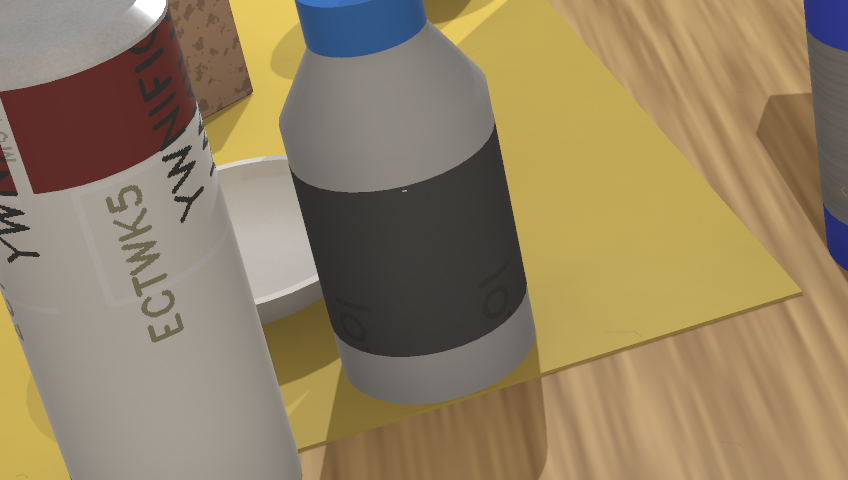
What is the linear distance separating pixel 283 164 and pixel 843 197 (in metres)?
0.17

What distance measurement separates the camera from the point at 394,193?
0.43 m

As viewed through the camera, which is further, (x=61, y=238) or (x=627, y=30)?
(x=627, y=30)

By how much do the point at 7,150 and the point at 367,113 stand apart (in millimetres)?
94

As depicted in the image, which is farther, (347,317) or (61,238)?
(347,317)

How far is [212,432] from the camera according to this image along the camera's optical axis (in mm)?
409

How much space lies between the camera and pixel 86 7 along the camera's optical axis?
377 millimetres

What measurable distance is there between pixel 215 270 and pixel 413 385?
8.4 cm

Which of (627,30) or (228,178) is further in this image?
(627,30)

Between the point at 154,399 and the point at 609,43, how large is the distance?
278 mm

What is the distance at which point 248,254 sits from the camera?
0.54m

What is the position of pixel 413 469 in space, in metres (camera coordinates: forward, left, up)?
(0.446, 0.003, -0.056)

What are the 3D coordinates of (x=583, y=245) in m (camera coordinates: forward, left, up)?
(0.517, -0.045, -0.002)

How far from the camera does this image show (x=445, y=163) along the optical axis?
0.43 meters

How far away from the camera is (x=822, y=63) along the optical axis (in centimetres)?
45.4

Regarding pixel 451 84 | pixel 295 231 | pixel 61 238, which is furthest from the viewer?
pixel 295 231

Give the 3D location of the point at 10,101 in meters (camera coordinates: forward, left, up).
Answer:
(0.362, 0.082, 0.027)

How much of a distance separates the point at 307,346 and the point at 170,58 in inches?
5.49

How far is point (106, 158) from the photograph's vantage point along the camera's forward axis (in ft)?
1.22

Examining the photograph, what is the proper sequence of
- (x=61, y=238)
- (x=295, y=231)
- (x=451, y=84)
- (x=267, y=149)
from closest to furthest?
(x=61, y=238) → (x=451, y=84) → (x=295, y=231) → (x=267, y=149)

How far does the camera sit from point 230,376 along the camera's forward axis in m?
0.41

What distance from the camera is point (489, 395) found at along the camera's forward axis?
466mm

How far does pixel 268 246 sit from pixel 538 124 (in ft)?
0.33
